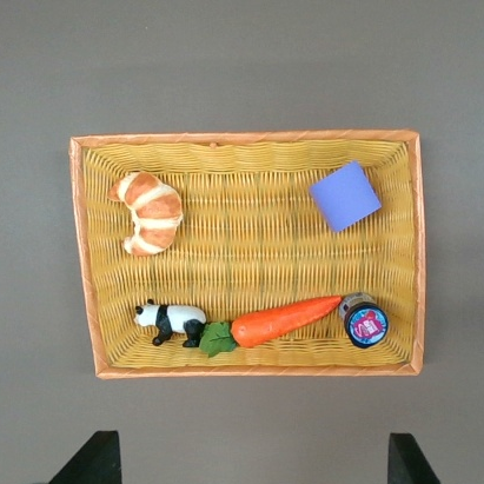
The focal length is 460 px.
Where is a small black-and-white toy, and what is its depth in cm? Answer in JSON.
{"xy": [176, 318], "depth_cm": 56.6}
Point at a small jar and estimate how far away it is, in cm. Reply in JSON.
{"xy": [366, 324], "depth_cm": 50.6}
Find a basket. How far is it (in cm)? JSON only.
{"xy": [253, 247], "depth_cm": 58.3}
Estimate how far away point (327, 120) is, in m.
0.563
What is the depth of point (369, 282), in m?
0.583
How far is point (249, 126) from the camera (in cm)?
56.5
